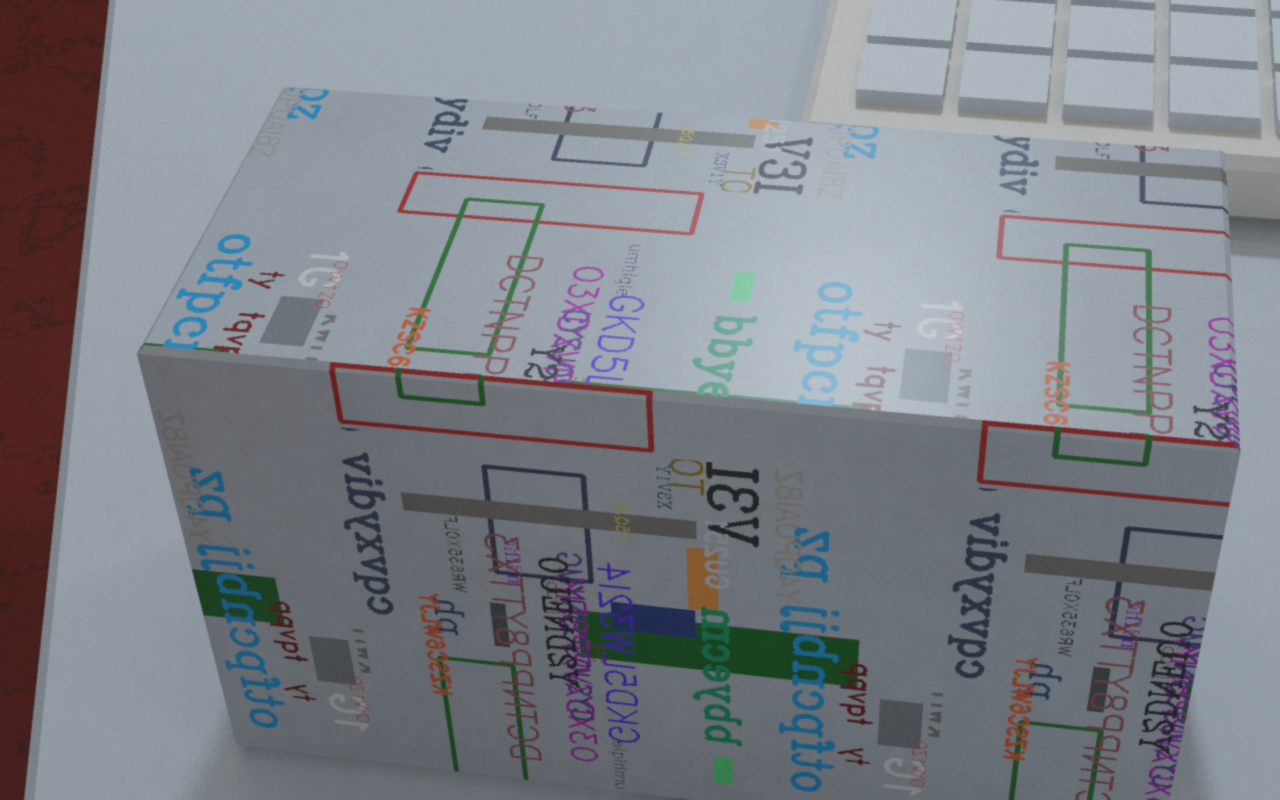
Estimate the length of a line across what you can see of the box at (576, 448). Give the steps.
Physical size ≈ 12.8 cm
Edges: (154, 420), (1231, 493)
Size in pixels = √((1231 - 154)² + (493 - 420)²) = 1079 px
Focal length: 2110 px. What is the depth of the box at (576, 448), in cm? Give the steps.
Depth = focal length × physical size / size in pixels = 2110 × 12.8 / 1079 = 25.0 cm
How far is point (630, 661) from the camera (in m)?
0.273
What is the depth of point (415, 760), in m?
0.295
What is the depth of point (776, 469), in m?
0.246
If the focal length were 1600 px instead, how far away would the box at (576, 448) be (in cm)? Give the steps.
Depth = focal length × physical size / size in pixels = 1600 × 12.8 / 1079 = 19.0 cm
